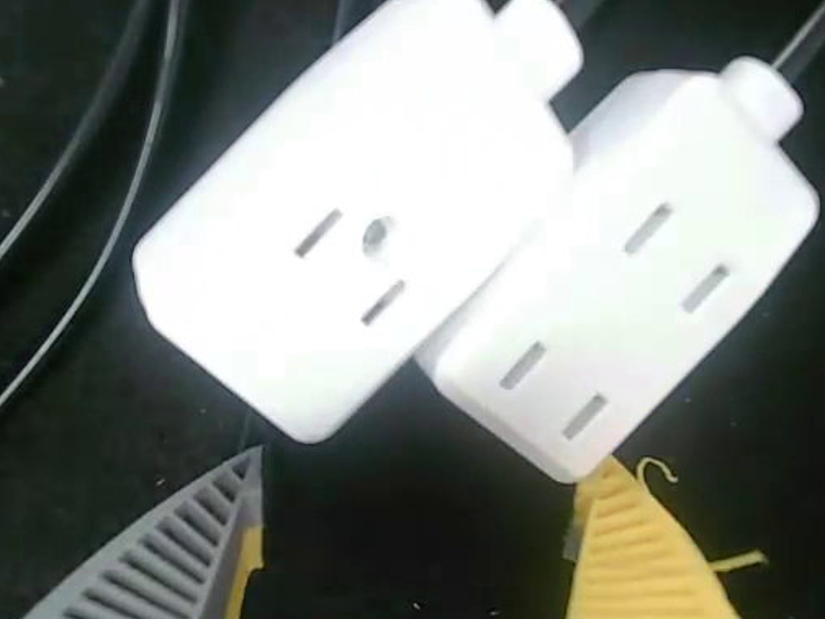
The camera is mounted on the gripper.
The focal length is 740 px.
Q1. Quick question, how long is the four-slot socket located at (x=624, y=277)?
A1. About 0.057 m, I think.

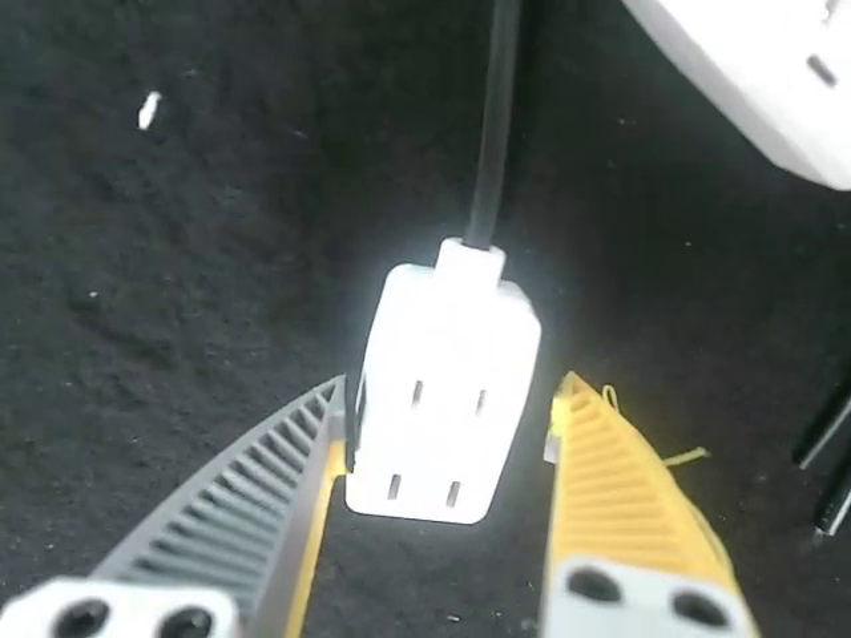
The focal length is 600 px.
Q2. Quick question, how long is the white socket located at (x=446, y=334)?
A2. About 0.055 m, I think.

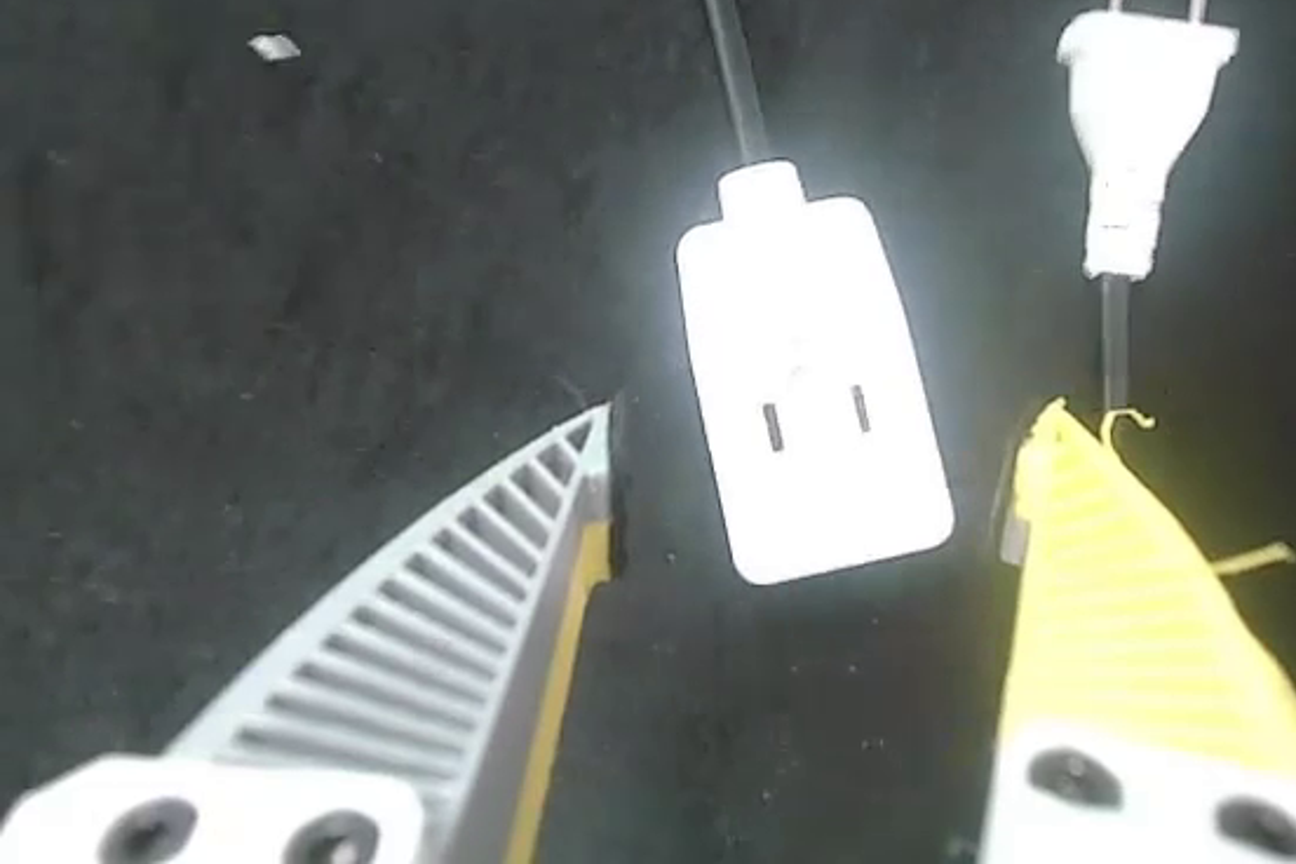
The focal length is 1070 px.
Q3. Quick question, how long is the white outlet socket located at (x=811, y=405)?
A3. About 0.055 m, I think.

